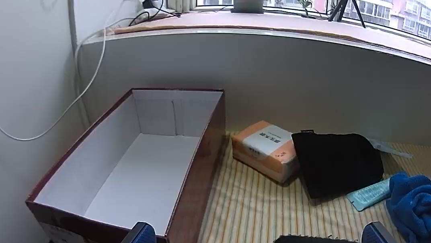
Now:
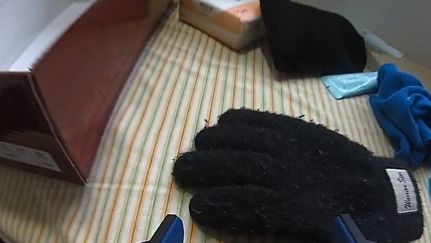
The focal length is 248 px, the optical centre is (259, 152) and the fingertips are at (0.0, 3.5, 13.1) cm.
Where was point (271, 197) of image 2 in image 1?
out of view
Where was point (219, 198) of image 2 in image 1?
out of view
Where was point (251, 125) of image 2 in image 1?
out of view
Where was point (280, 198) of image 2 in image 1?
out of view
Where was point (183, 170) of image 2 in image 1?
out of view
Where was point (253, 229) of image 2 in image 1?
out of view
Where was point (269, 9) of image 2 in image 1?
[302, 150]
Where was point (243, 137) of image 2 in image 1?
out of view
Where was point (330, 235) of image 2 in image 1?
out of view
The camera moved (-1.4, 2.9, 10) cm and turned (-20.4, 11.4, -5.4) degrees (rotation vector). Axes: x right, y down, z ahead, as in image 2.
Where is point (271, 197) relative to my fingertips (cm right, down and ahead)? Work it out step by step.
Match in image 1: out of view, so can't triangulate
Estimated depth: about 14.4 cm
Right of the camera = (x - centre x) * depth / focal length = (271 - 259) * 14.4 / 248 = 0.7 cm
Down from the camera = (y - centre y) * depth / focal length = (197 - 152) * 14.4 / 248 = 2.6 cm
Offset = (right, down, depth) - fingertips = (0.7, 2.6, 14.4) - (0.0, 3.5, 13.1) = (0.7, -0.9, 1.3) cm
Between the fingers? no
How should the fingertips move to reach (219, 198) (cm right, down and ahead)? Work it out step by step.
Match in image 1: out of view, so can't triangulate
Estimated depth: about 14.2 cm
Right of the camera = (x - centre x) * depth / focal length = (219 - 259) * 14.2 / 248 = -2.3 cm
Down from the camera = (y - centre y) * depth / focal length = (198 - 152) * 14.2 / 248 = 2.6 cm
Offset = (right, down, depth) - fingertips = (-2.3, 2.6, 14.2) - (0.0, 3.5, 13.1) = (-2.3, -0.9, 1.1) cm
Between the fingers? maybe
